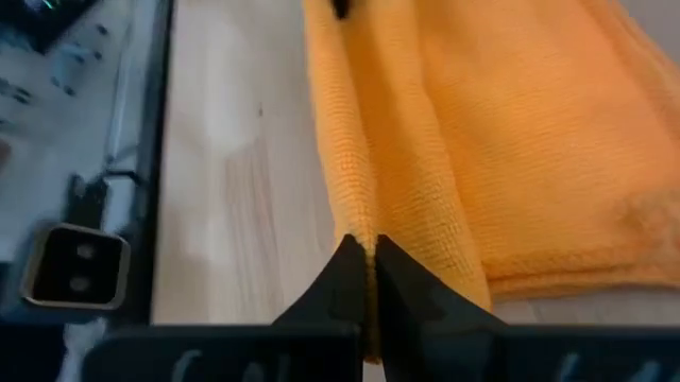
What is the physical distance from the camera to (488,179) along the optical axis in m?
0.121

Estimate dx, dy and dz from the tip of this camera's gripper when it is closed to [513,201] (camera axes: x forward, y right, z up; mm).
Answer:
(5, 47, 16)

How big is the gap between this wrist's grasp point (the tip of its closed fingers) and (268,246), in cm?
7.1

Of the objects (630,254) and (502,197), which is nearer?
(630,254)

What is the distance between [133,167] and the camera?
9.32 inches

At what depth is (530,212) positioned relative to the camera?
0.363ft

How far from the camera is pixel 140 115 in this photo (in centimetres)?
25.8

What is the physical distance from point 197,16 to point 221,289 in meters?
0.226

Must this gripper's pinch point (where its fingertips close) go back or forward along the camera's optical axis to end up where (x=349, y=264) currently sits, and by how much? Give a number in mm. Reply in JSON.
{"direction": "back", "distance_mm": 30}

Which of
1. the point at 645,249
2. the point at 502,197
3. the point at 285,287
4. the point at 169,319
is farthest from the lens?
the point at 169,319

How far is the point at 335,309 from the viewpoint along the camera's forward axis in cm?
6.0

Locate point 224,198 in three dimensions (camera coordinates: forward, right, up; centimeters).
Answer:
(19.0, -6.3, -0.4)

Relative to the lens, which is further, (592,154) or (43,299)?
(43,299)

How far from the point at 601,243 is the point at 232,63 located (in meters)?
0.222

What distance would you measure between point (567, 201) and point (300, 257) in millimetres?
103

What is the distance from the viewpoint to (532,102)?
122mm

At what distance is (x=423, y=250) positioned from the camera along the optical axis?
0.105 metres

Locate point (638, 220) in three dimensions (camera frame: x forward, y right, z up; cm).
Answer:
(9.7, 8.5, -0.8)

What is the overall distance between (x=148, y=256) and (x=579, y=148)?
222mm

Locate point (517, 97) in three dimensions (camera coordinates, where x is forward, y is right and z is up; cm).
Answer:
(12.6, 6.5, 3.5)

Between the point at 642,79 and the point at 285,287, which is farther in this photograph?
the point at 285,287

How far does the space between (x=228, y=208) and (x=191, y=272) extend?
39mm

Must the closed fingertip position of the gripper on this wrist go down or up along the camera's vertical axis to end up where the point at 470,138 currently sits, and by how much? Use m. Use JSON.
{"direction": "up", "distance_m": 0.039}

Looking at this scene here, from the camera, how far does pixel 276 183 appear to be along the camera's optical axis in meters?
0.174

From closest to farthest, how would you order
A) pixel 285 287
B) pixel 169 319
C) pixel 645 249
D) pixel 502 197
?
1. pixel 645 249
2. pixel 502 197
3. pixel 285 287
4. pixel 169 319

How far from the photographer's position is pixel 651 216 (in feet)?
0.314

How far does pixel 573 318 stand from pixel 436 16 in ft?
0.428
